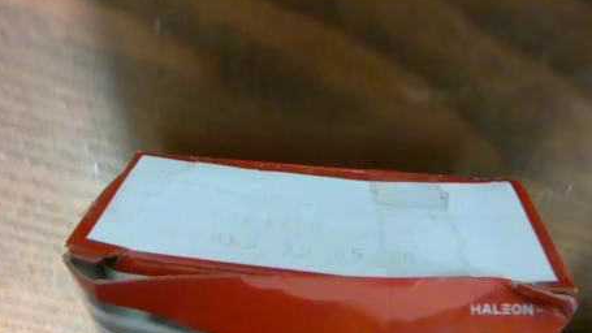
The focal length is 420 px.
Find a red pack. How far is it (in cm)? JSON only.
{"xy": [310, 292], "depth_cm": 5.3}
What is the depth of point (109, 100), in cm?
7.7
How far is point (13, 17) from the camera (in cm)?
6.9
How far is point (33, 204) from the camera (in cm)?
8.8
